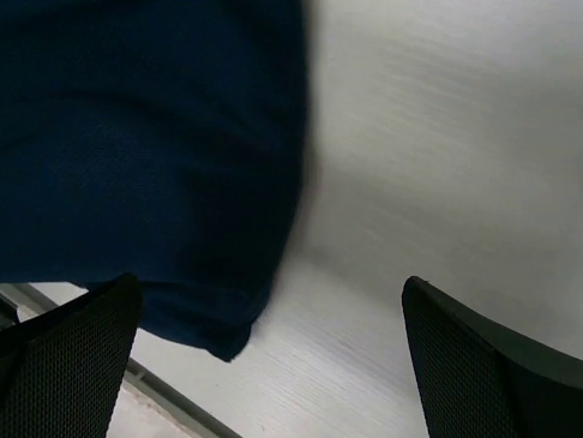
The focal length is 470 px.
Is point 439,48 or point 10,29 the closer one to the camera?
point 439,48

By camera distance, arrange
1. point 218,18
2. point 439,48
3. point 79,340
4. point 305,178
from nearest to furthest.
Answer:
1. point 79,340
2. point 439,48
3. point 218,18
4. point 305,178

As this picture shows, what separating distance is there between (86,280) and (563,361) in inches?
6.80

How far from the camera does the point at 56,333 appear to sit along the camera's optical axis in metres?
0.095

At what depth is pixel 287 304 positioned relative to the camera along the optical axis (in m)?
0.215

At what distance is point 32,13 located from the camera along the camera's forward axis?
17.4 cm

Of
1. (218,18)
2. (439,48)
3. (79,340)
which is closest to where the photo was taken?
(79,340)

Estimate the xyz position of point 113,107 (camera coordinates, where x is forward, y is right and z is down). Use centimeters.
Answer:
(17.5, -6.6, -4.1)

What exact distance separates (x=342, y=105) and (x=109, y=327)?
0.315 ft

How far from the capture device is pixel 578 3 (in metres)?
0.110

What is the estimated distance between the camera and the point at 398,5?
5.12 inches

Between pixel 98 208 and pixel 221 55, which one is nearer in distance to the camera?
pixel 221 55

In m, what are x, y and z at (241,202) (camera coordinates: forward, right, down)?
(0.176, -0.019, -0.006)

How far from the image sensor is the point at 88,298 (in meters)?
0.118

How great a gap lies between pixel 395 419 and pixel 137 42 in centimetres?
19.3

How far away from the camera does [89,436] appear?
110 millimetres

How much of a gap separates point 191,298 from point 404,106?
0.371 ft

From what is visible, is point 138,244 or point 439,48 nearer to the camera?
point 439,48

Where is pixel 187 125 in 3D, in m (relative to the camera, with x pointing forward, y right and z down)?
(0.170, -0.037, -0.034)

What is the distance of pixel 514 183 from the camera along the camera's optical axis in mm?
136

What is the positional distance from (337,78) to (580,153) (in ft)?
0.236

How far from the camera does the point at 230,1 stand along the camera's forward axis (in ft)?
0.482
